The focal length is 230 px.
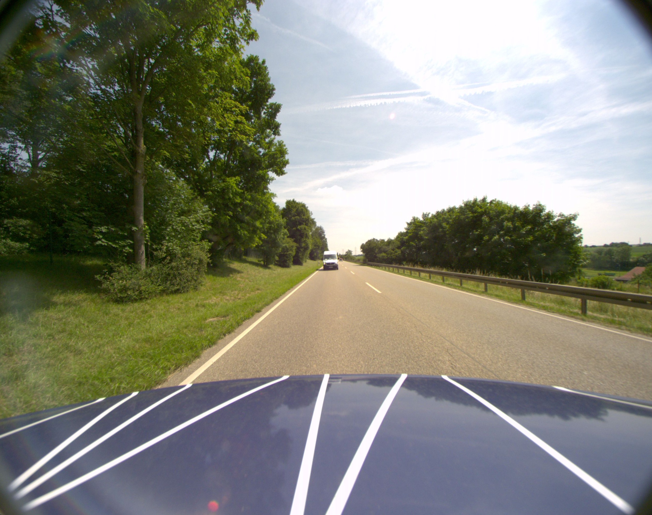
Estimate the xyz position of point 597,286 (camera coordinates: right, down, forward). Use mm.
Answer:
(38950, 3732, 33061)

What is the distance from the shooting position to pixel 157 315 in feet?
24.8

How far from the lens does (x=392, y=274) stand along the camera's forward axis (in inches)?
866

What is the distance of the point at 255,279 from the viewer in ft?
60.4

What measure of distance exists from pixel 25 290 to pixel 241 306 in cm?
665

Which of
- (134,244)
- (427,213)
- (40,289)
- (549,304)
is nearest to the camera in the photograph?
(40,289)

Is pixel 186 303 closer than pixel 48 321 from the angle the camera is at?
No

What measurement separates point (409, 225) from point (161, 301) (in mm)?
45379

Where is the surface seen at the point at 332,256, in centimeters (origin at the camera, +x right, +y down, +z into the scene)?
(74, -45, 3293)

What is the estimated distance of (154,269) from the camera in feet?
29.2

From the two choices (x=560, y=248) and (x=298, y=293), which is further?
(x=560, y=248)

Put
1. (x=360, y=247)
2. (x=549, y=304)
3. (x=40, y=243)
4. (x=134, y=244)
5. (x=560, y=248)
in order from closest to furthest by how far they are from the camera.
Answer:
(x=549, y=304)
(x=134, y=244)
(x=40, y=243)
(x=560, y=248)
(x=360, y=247)

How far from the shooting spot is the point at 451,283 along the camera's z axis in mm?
15765

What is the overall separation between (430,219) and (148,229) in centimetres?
3430

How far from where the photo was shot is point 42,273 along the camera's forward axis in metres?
8.75

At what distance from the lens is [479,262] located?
28.1 metres

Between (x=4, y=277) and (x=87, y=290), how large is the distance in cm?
200

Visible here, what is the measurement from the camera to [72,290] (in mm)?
8262

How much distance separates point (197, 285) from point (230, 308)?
15.1 feet

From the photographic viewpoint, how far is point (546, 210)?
791 inches

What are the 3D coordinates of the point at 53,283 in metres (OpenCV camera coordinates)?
(-9.86, 0.83, 8.26)

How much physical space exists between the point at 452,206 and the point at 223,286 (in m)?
32.8
